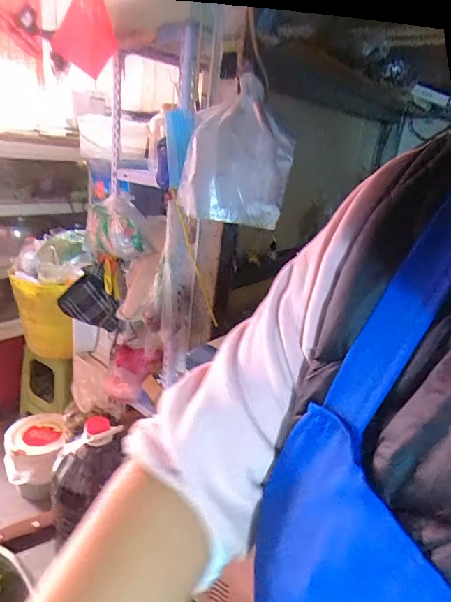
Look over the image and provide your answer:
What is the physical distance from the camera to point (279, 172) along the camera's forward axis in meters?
0.911

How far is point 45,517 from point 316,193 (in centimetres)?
115.9

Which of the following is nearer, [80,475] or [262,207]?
[262,207]

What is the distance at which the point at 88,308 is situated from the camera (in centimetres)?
119.0

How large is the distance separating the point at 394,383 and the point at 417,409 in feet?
0.063

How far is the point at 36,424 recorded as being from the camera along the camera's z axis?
147.4 centimetres

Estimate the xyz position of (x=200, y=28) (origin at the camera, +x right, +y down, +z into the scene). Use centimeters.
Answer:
(-5.6, -60.9, 91.4)

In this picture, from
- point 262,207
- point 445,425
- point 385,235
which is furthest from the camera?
point 262,207

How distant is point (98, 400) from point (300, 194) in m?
0.903

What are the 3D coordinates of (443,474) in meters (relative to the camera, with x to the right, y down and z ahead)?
(0.083, 0.066, 0.155)

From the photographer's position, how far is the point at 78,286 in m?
1.149

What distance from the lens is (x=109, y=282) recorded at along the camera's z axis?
117.6cm

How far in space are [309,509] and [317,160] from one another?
1.204 meters

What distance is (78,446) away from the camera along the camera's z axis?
1160mm

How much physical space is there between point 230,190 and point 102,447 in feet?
2.608

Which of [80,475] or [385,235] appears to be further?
[80,475]

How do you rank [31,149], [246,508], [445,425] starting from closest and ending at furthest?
[445,425] → [246,508] → [31,149]

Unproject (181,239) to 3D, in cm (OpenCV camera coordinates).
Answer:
(-11.1, -15.5, 102.2)

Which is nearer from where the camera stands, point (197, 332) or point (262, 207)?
point (262, 207)

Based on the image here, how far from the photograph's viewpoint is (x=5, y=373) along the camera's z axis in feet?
5.752

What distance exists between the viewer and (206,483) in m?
0.253

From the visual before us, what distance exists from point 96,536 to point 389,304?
21.5 cm

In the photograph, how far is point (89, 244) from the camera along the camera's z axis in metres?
1.165
